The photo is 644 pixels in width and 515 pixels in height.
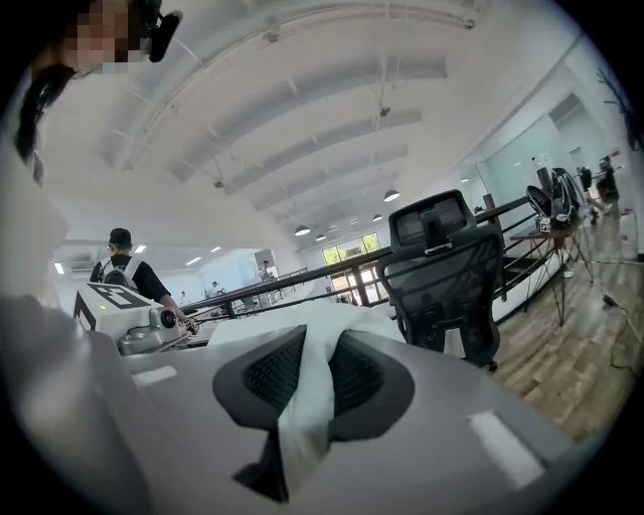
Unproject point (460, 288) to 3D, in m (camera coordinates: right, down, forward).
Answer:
(0.565, 0.137, 0.480)

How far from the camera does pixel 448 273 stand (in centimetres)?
48.9

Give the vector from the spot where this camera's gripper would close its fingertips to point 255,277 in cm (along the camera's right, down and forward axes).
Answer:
(-269.2, 89.9, 591.4)

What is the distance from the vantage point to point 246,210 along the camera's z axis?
4.45 m

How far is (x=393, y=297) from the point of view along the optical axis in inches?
24.38

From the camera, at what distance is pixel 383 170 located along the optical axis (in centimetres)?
471.8

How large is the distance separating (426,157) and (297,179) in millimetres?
3831

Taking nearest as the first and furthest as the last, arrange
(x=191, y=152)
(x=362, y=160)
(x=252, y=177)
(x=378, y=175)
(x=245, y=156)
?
1. (x=191, y=152)
2. (x=245, y=156)
3. (x=252, y=177)
4. (x=362, y=160)
5. (x=378, y=175)

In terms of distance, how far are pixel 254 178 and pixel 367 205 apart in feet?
17.19

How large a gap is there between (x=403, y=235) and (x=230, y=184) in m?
4.11

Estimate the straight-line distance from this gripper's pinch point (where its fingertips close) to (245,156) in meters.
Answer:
3.72

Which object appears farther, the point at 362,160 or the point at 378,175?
the point at 378,175

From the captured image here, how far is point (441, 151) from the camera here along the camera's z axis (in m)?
2.72

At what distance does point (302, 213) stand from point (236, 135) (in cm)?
427.7

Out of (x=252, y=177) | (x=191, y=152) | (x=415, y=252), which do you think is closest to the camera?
(x=415, y=252)

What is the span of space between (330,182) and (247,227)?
303.3 cm

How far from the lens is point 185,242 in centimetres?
246.1

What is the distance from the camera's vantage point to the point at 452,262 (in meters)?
0.47

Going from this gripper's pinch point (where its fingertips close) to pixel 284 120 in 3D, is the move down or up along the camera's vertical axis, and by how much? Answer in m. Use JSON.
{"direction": "up", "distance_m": 2.467}

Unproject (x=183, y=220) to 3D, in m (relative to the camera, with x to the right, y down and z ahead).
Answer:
(-2.776, -0.681, 2.458)

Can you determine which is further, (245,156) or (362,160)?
(362,160)

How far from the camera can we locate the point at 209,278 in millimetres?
6365

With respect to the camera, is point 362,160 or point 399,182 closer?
point 362,160

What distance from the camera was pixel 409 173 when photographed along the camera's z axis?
15.440 ft

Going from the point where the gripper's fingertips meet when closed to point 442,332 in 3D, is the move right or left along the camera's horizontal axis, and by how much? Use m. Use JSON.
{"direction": "right", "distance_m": 0.550}

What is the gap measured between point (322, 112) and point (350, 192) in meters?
3.58

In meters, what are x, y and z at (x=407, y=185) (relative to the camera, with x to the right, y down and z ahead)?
(3.456, -2.735, 5.297)
